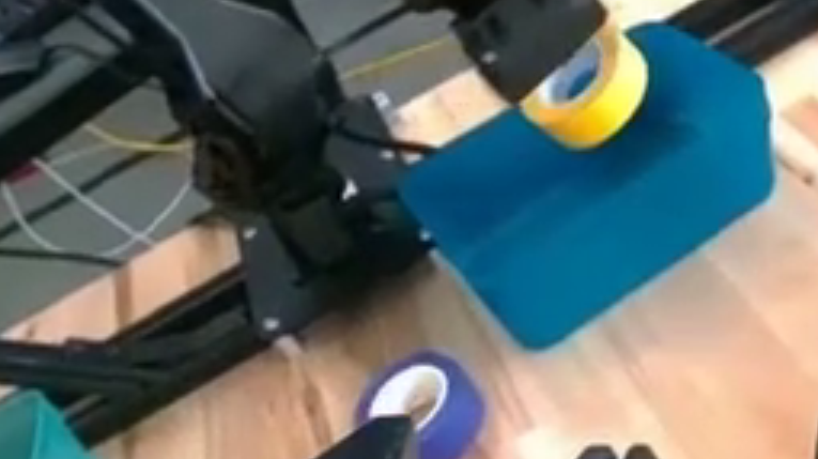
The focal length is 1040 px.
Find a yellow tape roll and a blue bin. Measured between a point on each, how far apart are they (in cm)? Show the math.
Yellow tape roll: pixel (582, 104), depth ≈ 48.4 cm
Blue bin: pixel (559, 226), depth ≈ 51.5 cm
Difference in the image plane ≈ 5.6 cm
Depth difference = 51.5 − 48.4 = 3.1 cm
Total distance = √(difference in the image plane² + depth difference²) = √(5.6² + 3.1²) = 6.4 cm
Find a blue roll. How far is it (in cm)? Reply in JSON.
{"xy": [425, 389], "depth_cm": 53.9}
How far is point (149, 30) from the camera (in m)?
0.546
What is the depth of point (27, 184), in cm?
288.8
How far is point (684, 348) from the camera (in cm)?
51.7
